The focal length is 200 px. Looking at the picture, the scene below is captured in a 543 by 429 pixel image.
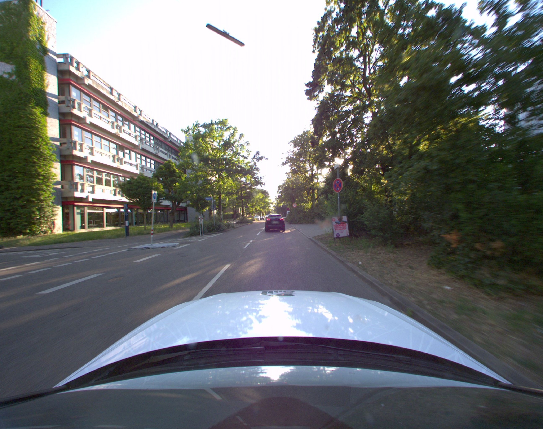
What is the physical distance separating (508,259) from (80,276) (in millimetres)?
10049

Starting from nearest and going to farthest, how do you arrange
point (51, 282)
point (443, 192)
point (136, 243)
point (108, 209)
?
1. point (443, 192)
2. point (51, 282)
3. point (136, 243)
4. point (108, 209)

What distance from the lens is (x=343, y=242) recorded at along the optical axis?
28.6 ft

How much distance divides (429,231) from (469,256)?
73.0 inches

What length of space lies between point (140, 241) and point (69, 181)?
14.3 metres

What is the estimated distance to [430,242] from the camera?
5038 millimetres

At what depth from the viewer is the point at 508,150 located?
11.4 ft

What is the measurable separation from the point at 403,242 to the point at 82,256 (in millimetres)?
14232

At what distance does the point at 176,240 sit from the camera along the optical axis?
14853mm

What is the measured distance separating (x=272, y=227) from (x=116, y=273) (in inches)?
473

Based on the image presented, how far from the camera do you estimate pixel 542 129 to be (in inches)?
145

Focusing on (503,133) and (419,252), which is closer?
(503,133)

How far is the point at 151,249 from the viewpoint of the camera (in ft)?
33.9

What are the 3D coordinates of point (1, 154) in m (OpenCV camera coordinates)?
(-23.83, -5.10, 17.71)

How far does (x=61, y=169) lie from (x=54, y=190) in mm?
3194

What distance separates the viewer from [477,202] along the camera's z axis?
135 inches

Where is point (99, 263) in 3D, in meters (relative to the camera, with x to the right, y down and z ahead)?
(-6.59, 1.87, 7.63)

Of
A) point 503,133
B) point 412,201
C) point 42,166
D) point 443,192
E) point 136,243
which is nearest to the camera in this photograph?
point 503,133

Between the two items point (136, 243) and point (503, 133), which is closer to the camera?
point (503, 133)

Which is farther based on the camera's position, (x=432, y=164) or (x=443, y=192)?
(x=443, y=192)

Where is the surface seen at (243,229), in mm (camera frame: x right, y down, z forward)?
(-3303, 1721, 21321)

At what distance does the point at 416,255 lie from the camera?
19.3 feet

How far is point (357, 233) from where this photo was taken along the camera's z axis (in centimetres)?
1060
